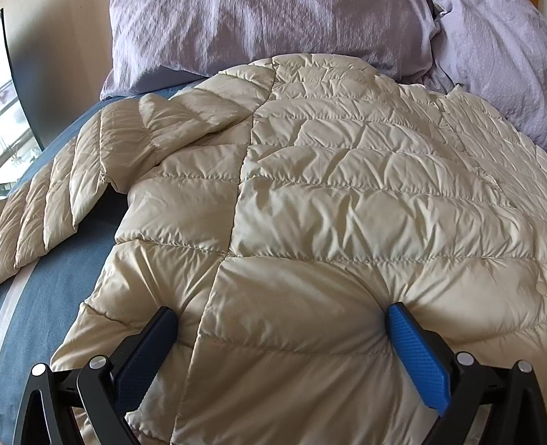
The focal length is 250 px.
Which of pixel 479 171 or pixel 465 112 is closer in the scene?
pixel 479 171

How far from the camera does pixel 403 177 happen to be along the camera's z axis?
133 millimetres

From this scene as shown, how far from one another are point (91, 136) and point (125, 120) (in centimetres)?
3.7

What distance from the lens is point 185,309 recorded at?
94 mm

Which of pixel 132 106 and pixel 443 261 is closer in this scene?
pixel 443 261

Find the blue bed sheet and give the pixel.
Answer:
(51, 281)

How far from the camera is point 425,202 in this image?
0.118 metres

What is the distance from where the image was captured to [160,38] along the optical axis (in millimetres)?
280

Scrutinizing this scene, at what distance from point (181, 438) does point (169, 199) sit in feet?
0.375

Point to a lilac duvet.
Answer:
(283,17)

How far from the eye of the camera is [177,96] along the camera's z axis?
9.39 inches

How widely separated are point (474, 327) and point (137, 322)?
14.5 centimetres

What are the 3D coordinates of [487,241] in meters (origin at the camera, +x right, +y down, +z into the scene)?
(0.117, 0.008, 0.099)

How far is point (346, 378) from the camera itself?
2.85 inches

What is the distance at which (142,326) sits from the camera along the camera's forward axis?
8.9 centimetres

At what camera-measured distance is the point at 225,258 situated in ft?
0.352

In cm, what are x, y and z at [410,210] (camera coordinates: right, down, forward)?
(7.0, -0.7, 11.5)

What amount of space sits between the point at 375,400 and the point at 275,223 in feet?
0.283

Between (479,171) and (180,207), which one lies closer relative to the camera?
(180,207)

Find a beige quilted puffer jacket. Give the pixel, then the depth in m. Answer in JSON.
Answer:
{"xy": [323, 200], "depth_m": 0.123}
